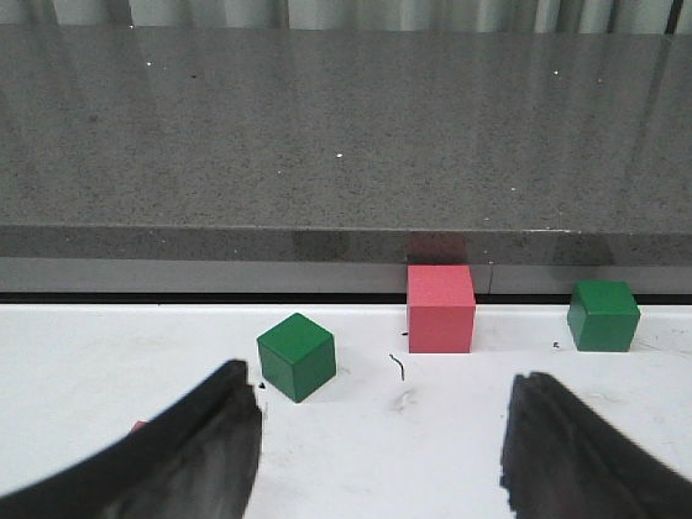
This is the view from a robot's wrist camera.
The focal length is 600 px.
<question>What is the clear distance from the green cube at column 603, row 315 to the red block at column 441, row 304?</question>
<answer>about 0.097 m</answer>
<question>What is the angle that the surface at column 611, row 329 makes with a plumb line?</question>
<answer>about 1 degree</answer>
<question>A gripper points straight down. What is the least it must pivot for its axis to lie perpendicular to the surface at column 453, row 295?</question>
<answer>about 1 degree</answer>
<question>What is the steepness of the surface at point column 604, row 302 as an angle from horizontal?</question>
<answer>about 1 degree</answer>
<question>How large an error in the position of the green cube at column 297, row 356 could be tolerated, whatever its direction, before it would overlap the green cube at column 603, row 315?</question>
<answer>about 0.224 m</answer>
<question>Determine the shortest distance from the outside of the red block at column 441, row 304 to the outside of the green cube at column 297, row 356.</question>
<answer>about 0.070 m</answer>
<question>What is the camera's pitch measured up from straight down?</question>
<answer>about 54 degrees</answer>
